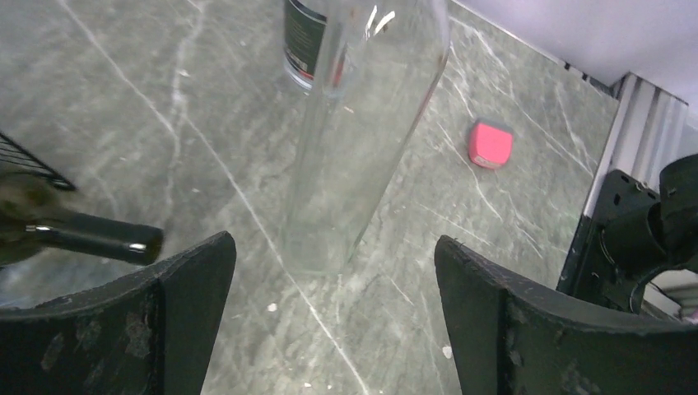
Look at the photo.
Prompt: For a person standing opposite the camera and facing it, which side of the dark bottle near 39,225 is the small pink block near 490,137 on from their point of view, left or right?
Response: left

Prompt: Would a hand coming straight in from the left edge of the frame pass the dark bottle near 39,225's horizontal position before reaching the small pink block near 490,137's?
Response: yes

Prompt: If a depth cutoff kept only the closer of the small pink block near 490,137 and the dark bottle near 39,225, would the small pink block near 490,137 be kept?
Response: no

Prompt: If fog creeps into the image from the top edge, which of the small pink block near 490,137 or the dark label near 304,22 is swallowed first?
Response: the dark label

